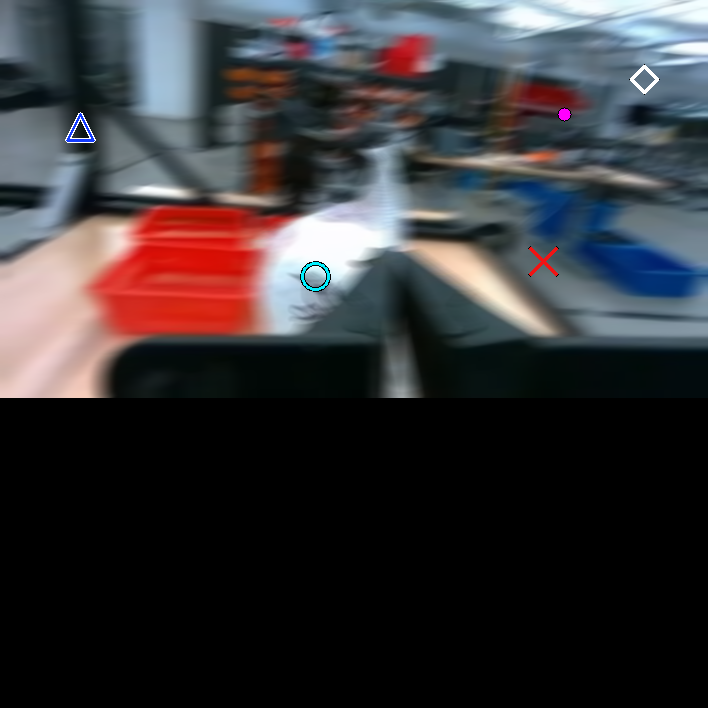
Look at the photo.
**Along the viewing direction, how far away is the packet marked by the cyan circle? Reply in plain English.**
Roughly 0.12 metres from the viewpoint.

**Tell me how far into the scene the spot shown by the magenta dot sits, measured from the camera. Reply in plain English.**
Roughly 3.66 metres.

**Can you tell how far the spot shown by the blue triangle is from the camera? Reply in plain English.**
Approximately 0.59 metres.

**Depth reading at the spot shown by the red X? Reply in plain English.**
The spot shown by the red X sits about 2.83 metres away.

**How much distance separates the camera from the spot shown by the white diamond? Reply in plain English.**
Around 4.53 metres.

